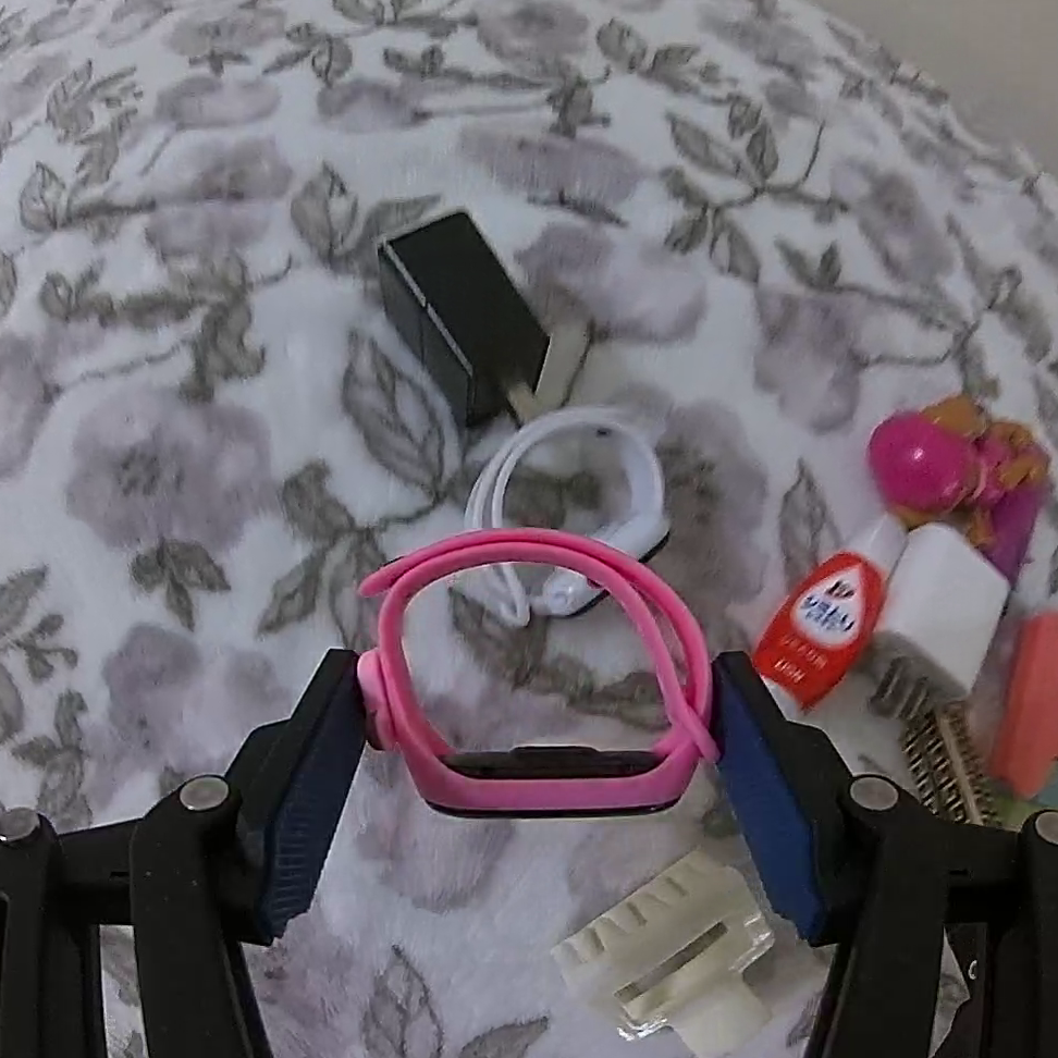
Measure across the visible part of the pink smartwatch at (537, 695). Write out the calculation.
Real size ≈ 4.8 cm
Opposite edges: (535, 529), (539, 814)
Size in the image = √((539 − 535)² + (814 − 529)²) = 285 px
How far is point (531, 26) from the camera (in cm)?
28.9
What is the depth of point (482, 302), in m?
0.178
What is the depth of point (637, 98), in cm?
27.2
